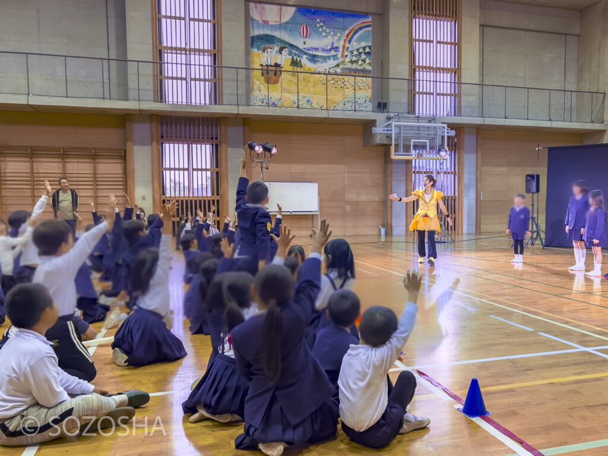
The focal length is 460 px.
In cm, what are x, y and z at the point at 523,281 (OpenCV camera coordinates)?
(302, 74, 632)

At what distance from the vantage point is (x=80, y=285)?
1.40 meters

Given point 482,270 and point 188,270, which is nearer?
point 188,270

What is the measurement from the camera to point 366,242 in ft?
36.8

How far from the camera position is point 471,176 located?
13.8 metres

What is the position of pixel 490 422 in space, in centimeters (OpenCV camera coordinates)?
(97, 101, 238)

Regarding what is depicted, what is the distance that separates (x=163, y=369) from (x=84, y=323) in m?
0.64

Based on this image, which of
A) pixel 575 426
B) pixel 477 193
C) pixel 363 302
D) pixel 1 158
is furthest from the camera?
pixel 477 193

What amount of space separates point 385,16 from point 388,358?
1280 cm

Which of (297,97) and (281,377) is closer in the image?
(281,377)

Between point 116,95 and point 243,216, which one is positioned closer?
point 243,216

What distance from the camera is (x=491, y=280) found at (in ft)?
20.9

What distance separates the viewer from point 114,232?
1.59m

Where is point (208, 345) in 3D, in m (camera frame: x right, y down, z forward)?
(-0.78, 0.95, 3.71)

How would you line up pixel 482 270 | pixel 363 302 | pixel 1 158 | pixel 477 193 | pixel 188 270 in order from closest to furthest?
pixel 188 270
pixel 363 302
pixel 482 270
pixel 1 158
pixel 477 193

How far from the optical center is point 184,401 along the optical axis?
261 centimetres

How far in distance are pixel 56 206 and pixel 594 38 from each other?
1565cm

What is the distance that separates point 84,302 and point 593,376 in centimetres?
309

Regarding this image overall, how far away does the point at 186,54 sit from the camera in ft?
37.5

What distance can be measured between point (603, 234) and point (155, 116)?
959 cm

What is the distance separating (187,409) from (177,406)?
15cm

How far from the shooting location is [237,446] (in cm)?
214

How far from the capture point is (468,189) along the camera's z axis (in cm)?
1377
